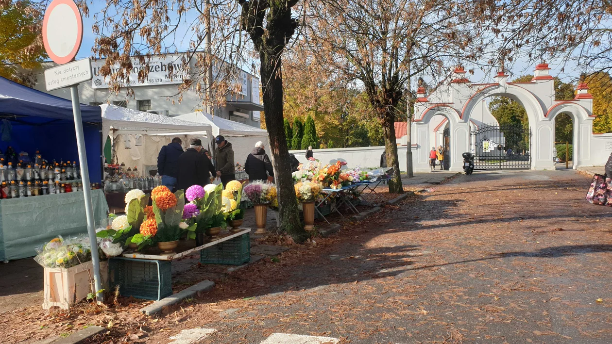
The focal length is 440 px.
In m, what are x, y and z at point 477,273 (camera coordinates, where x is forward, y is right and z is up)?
(5.27, 2.04, -1.21)

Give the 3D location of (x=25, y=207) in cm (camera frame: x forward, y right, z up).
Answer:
(643, -409, -52)

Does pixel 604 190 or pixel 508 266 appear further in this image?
pixel 604 190

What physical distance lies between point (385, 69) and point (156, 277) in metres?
10.9

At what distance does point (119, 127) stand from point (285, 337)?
22.3 feet

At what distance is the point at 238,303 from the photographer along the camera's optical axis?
4508mm

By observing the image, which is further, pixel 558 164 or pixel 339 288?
pixel 558 164

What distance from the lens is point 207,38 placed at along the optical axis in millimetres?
9727

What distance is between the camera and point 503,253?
20.4 ft

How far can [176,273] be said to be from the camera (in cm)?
560

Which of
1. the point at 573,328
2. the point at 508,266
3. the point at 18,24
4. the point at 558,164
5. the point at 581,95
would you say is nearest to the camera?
the point at 573,328

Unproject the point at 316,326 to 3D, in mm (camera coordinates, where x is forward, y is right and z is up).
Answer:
(3840, 91, -1345)

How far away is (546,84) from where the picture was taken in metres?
27.7

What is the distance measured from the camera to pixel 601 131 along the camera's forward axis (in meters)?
40.5

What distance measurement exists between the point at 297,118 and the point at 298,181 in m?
26.5

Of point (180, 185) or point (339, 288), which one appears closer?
point (339, 288)

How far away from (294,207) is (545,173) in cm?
2113

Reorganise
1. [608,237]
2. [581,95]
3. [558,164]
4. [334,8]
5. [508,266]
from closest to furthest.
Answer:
[508,266] < [608,237] < [334,8] < [581,95] < [558,164]

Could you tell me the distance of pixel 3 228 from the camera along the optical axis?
239 inches

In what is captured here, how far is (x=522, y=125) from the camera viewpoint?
5547 cm

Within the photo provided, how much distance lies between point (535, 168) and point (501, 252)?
24.8 meters

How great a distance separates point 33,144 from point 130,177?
3116mm

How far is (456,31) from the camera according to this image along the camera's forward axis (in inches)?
460
